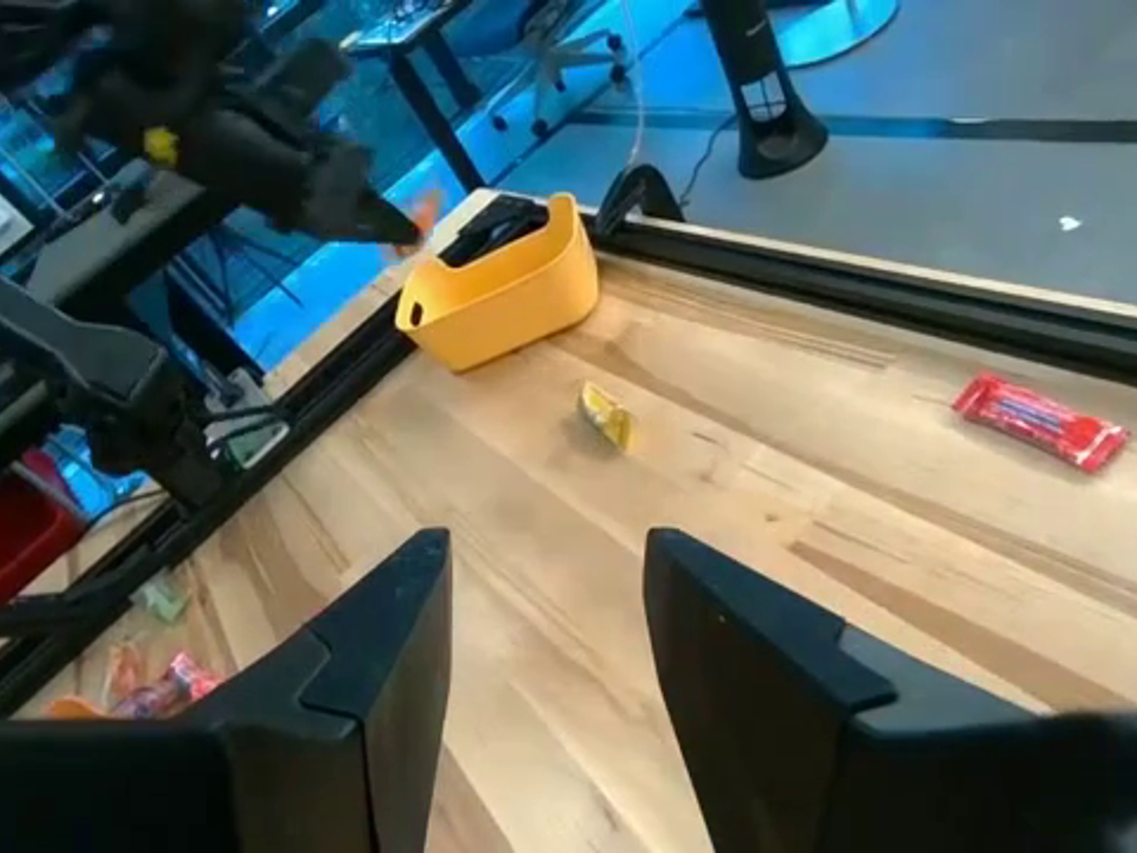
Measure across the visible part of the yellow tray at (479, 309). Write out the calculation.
Physical size ≈ 14.7 cm
Edge pixels: (409, 335), (590, 247)
Apparent size = √((590 - 409)² + (335 - 247)²) = 201 px
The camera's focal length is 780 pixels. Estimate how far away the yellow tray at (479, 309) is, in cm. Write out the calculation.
Depth = focal length × physical size / apparent size = 780 × 14.7 / 201 = 57.0 cm
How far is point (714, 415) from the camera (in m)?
0.43
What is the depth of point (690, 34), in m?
3.21
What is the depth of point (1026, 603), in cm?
28.6
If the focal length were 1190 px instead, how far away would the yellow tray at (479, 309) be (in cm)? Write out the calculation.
Depth = focal length × physical size / apparent size = 1190 × 14.7 / 201 = 87.0 cm
